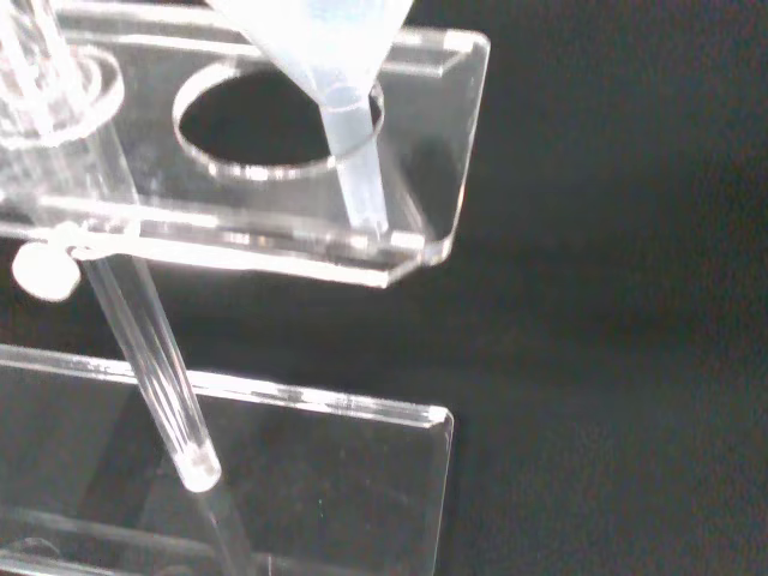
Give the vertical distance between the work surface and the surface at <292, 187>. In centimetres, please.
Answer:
19 centimeters
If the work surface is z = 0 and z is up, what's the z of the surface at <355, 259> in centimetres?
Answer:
18 centimeters
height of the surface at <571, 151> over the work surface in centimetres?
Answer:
0 centimeters
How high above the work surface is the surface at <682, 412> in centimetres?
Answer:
0 centimeters
